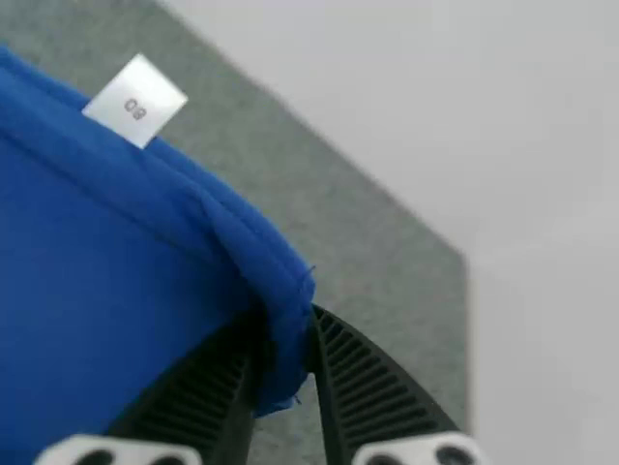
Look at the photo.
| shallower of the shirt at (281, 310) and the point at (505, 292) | shirt at (281, 310) |
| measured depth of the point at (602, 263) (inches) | 21.0 |
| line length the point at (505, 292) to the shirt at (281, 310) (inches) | 22.9 |
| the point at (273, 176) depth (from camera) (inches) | 18.9 |
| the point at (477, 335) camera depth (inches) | 24.7 |
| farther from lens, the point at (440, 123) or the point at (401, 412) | point at (440, 123) |
